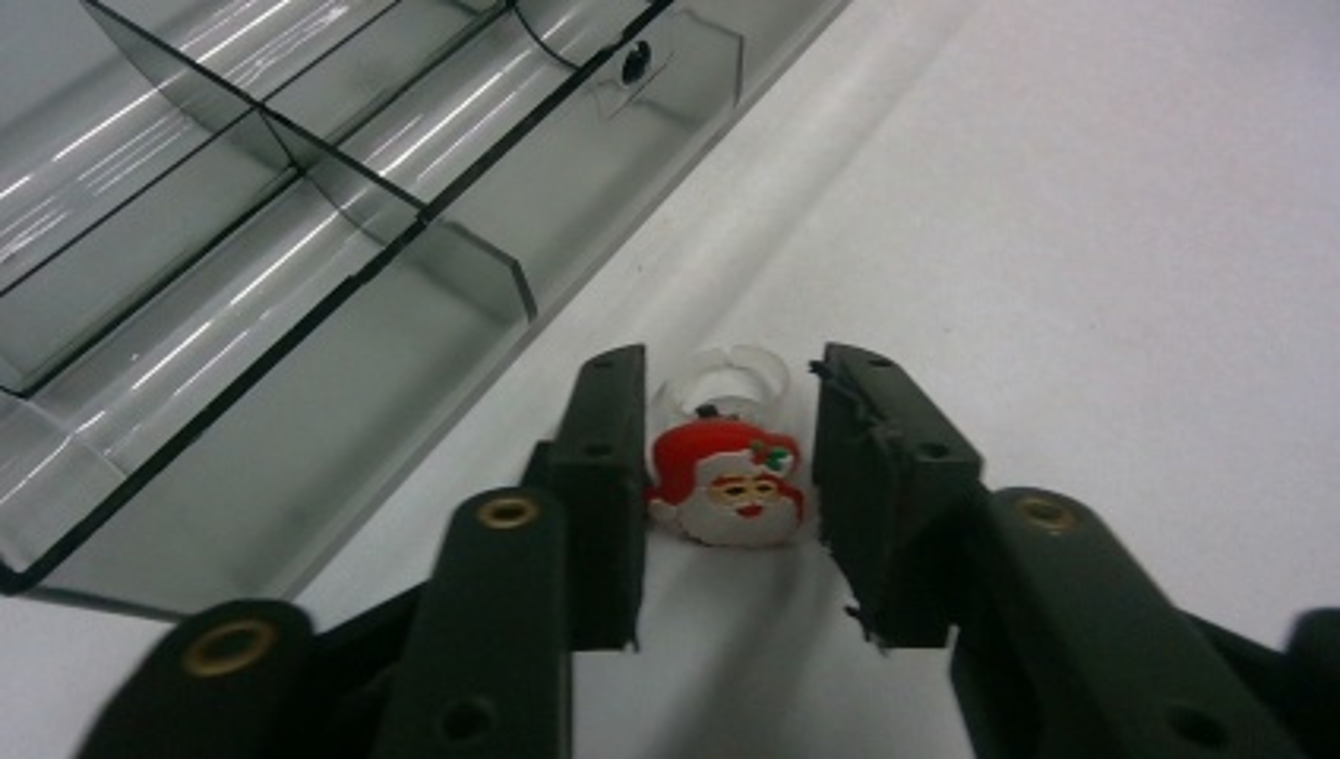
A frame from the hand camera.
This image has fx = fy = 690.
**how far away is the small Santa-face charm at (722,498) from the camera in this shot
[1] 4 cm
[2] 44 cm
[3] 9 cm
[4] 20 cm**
3

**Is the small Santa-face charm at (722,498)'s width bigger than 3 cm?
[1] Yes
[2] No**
2

